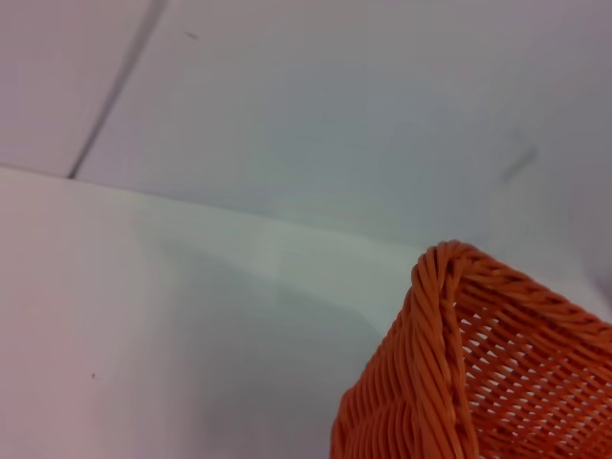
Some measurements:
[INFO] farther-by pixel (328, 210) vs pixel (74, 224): 5 in.
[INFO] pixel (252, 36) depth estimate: 14 in.
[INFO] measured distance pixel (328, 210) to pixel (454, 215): 5 in.
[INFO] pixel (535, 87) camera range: 18 in.
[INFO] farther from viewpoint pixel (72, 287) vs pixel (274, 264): Pixel (274, 264).
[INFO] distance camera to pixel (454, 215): 22 in.
